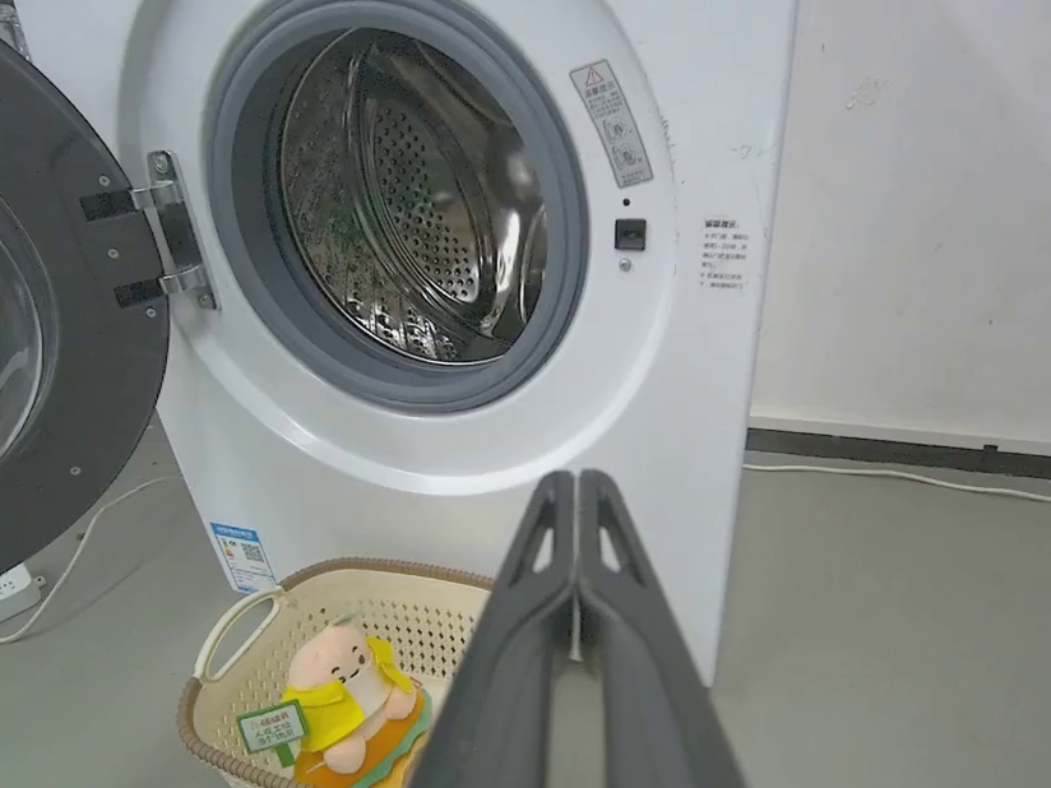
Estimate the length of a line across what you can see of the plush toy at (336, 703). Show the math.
Physical span: about 14.0 cm
Edge pixels: (296, 651), (389, 773)
Span in the image = sqrt((389 - 296)^2 + (773 - 651)^2) = 153 px
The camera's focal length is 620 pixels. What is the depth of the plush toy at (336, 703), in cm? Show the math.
Distance from the camera = focal length * physical span / span in the image = 620 * 14.0 / 153 = 56.7 cm
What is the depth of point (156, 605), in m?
0.834
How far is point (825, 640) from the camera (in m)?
0.734
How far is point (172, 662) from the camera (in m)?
0.745
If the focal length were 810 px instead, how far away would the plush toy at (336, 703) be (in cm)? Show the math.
Distance from the camera = focal length * physical span / span in the image = 810 * 14.0 / 153 = 74.1 cm
